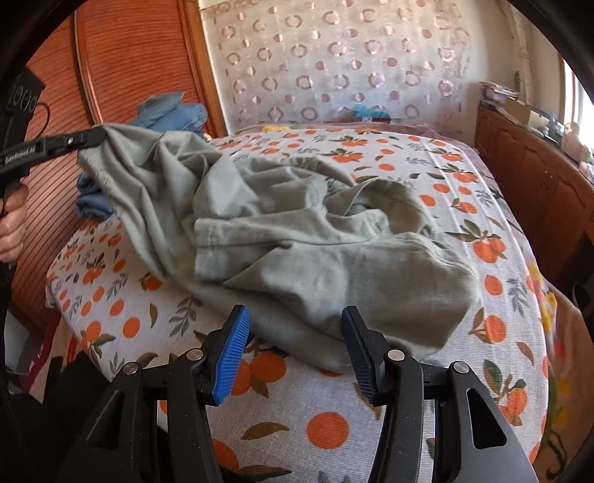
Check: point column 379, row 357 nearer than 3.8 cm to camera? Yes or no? no
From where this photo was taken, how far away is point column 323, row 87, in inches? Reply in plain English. Point column 323, row 87 appears at a camera distance of 64.2 in.
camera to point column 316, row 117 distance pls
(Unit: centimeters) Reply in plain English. Point column 316, row 117 sits 186.8 cm from the camera.
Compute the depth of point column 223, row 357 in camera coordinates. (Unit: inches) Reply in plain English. From the viewpoint of this photo, point column 223, row 357 is 3.0 in away.
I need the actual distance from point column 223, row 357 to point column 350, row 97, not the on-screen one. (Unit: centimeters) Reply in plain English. The segment joining point column 223, row 357 and point column 350, row 97 has a length of 217.2 cm.
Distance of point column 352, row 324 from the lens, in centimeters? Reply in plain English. From where the picture was taken, point column 352, row 324 is about 9.5 cm away.
